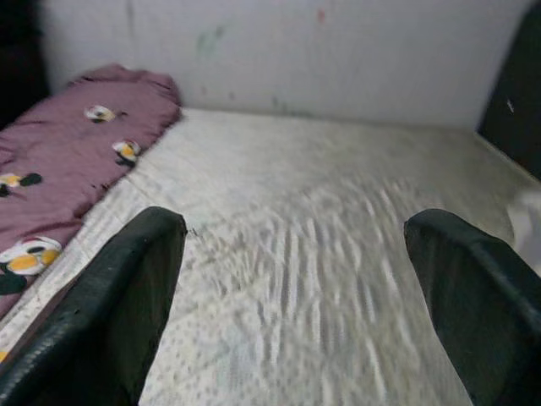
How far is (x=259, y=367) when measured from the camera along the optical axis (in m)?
0.49

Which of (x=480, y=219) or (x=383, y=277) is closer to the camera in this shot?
(x=383, y=277)

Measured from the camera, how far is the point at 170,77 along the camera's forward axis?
1392 mm

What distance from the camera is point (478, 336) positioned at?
0.236ft

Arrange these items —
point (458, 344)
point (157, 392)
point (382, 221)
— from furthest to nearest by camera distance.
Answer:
point (382, 221)
point (157, 392)
point (458, 344)

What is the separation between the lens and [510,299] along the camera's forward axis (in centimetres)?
6.3

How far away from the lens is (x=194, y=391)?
1.488 feet

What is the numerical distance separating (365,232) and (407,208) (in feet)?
0.57

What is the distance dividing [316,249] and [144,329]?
0.66 metres

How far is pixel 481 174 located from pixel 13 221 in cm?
124.1

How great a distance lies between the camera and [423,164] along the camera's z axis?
3.664 feet

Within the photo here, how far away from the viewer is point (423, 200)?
0.92 metres

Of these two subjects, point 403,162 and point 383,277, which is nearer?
point 383,277

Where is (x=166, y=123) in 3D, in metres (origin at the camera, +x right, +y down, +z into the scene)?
(-0.362, -0.273, 1.229)

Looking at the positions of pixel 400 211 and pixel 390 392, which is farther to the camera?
pixel 400 211

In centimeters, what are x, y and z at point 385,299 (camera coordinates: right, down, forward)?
(20.7, 17.6, 61.3)

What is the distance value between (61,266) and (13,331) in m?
0.14

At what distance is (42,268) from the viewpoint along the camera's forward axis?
0.62 meters

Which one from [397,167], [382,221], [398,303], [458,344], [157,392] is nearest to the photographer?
[458,344]

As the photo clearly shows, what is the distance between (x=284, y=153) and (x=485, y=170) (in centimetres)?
65.0

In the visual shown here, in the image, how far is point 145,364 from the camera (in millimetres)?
75

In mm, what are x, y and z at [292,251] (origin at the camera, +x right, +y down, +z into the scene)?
(47, 105, 707)

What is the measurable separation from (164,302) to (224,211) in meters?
0.73
